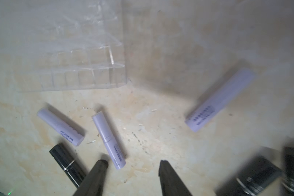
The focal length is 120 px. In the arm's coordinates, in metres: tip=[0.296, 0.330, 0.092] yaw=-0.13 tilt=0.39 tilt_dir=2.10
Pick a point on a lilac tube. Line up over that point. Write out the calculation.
Lilac tube: at (109, 141)
Going straight down, the gripper lands at: (145, 124)
Error right in the image ≈ -0.049 m
Error up in the image ≈ -0.025 m
Image right, in the arm's axes = (cos(yaw), sin(yaw)) = (cos(-0.13), sin(-0.13)) = (0.992, -0.130)
Image up, in the arm's axes = (-sin(yaw), cos(yaw)) = (0.130, 0.992)
Move = error right × image right + error up × image up = -0.049 × (0.992, -0.130) + (-0.025) × (0.130, 0.992) = (-0.052, -0.018) m
Target = tip + move = (0.296, 0.330) + (-0.052, -0.018) = (0.244, 0.312) m
Length of the move = √((-0.052)² + (-0.018)²) = 0.055 m
Lined up to begin with (within 0.02 m)? 0.055 ≥ 0.02, so no
